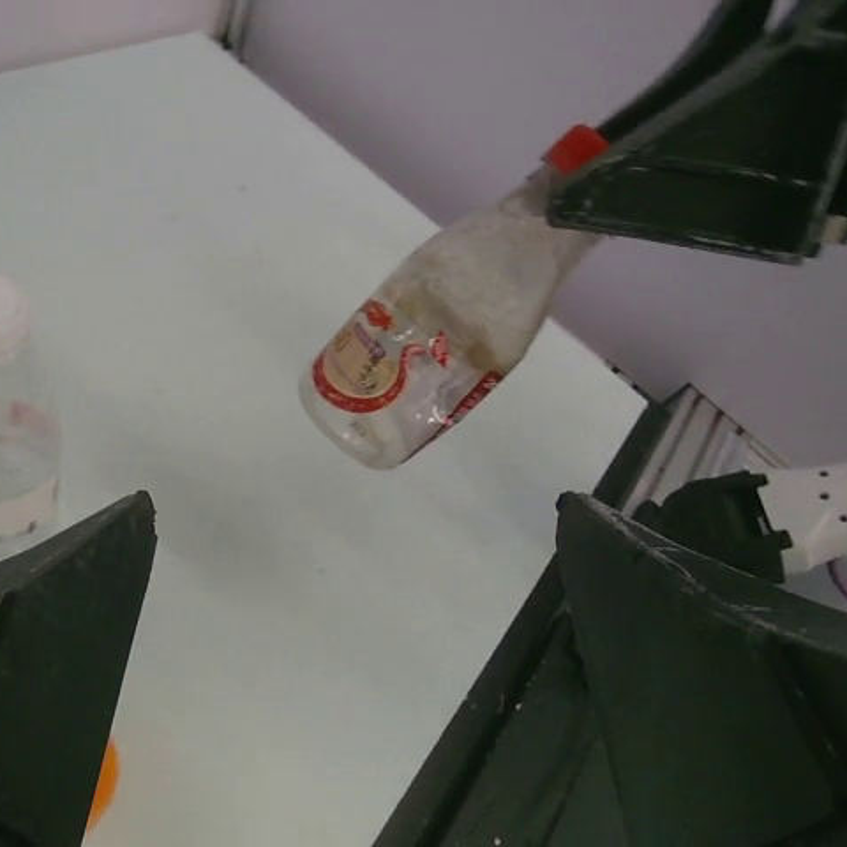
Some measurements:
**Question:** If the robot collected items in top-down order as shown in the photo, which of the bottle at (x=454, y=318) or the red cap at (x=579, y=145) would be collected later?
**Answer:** the bottle

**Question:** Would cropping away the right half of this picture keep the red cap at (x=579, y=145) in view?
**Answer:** no

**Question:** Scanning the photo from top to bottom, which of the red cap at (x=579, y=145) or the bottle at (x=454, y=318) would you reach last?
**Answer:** the bottle

